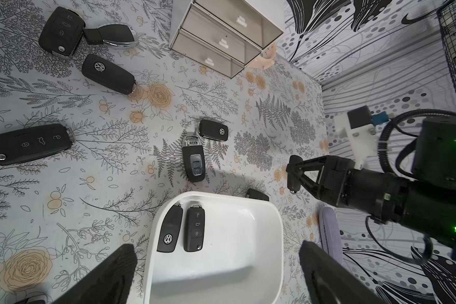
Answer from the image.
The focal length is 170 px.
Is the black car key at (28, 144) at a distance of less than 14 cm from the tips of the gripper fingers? No.
